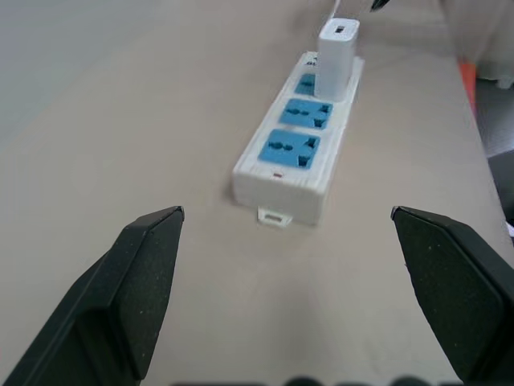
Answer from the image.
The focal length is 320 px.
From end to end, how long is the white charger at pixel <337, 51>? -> Around 2.1 inches long.
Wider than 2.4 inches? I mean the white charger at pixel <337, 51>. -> no
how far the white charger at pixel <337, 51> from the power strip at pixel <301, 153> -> 2.9 inches or so.
